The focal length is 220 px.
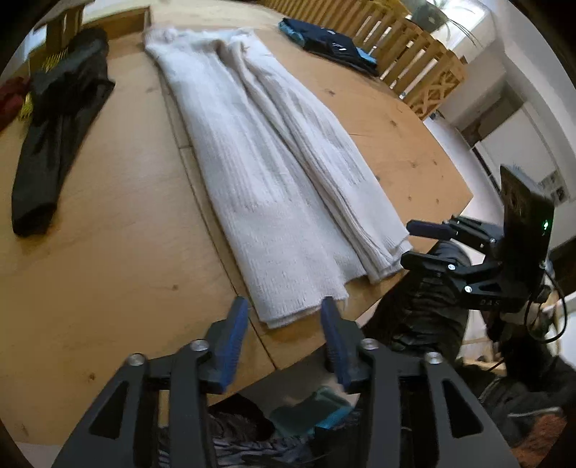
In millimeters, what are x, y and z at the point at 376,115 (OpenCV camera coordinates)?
(177, -246, 352)

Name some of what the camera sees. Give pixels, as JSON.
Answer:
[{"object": "wooden table", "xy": [108, 270]}]

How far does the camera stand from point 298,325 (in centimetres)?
16.6

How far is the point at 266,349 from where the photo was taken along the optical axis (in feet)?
0.502

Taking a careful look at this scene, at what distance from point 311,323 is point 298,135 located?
0.178 m

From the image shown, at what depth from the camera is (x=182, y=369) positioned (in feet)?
0.203

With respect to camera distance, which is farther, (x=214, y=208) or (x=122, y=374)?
(x=214, y=208)

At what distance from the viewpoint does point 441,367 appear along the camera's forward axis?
5.8 centimetres

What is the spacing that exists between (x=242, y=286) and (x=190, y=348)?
0.280ft

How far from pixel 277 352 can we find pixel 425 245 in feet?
0.808

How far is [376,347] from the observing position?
0.239 ft

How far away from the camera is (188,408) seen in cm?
4.7

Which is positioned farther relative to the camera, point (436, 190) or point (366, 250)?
point (436, 190)

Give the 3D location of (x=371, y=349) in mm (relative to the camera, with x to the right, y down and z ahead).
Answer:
(33, 40, 72)

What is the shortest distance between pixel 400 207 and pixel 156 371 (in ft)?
1.002

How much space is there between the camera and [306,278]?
16.4 cm

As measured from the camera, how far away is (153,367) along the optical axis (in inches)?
2.54

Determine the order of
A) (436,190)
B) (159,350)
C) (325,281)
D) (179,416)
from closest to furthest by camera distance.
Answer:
1. (179,416)
2. (159,350)
3. (325,281)
4. (436,190)
